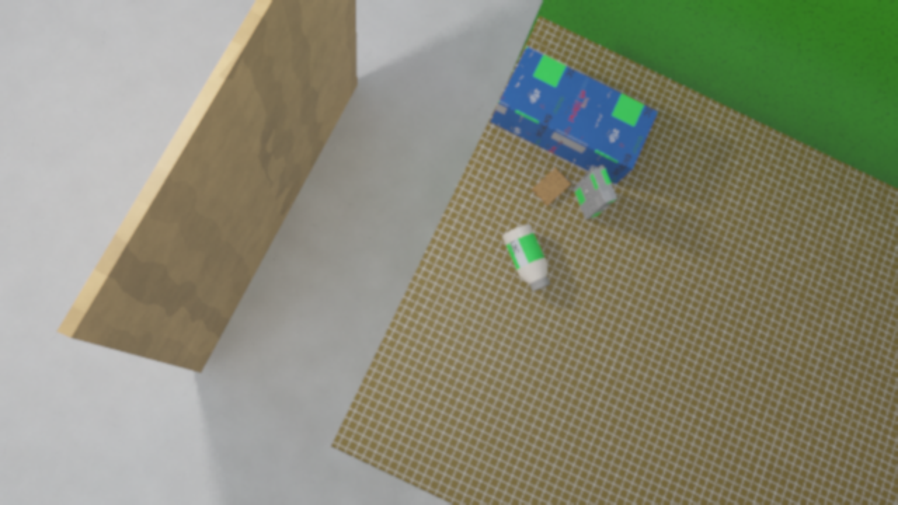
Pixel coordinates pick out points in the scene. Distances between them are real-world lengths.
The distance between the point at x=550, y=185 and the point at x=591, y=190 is 3.2 in.
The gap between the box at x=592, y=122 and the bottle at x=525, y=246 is 5.4 in.
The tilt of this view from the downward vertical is 14 deg.
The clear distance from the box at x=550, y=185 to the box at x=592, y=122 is 0.9 in.
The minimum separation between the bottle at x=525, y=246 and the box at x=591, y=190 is 3.8 in.
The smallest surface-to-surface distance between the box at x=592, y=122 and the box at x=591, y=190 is 1.0 in.
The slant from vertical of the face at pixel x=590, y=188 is 0 deg.
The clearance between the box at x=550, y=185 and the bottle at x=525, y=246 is 2.1 in.
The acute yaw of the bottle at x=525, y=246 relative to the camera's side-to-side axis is 67 deg.
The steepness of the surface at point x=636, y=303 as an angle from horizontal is 0 deg.
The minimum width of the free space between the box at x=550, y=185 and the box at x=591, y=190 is 0.3 in.
